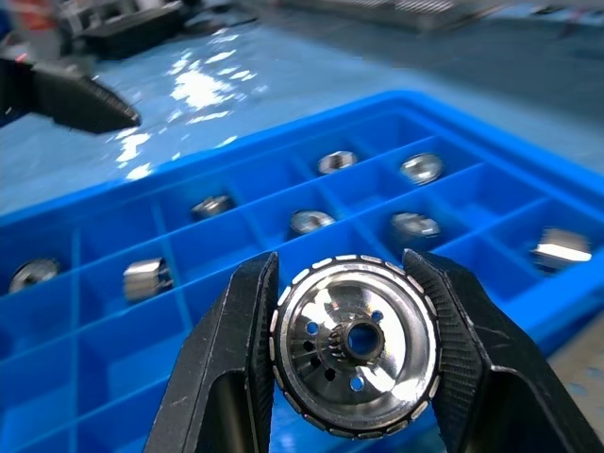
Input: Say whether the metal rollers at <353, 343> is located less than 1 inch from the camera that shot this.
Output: No
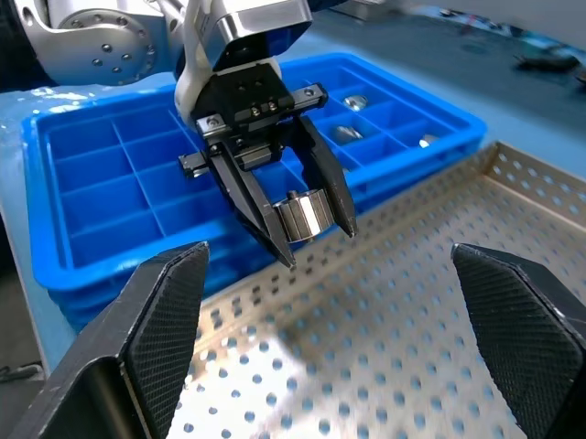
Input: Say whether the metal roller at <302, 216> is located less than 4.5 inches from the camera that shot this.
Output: No
